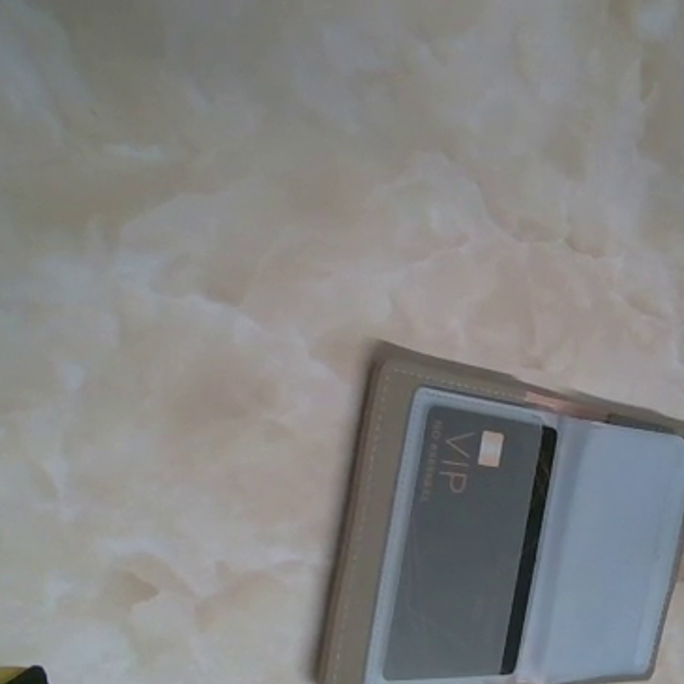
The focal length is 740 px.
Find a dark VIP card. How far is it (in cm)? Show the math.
Position in the image: (460, 548)
Edges: (447, 677), (493, 415)
Span in the image = sqrt((493 - 447)^2 + (677 - 415)^2) = 266 px
Physical span ≈ 8.5 cm
Distance = focal length * physical span / span in the image = 740 * 8.5 / 266 = 23.6 cm
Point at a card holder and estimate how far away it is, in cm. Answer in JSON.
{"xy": [516, 548], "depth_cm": 24.7}
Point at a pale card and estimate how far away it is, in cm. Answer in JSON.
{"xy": [619, 566], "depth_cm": 27.5}
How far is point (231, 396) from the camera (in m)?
0.197
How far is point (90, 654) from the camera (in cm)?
18.5
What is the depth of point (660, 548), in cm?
28.6
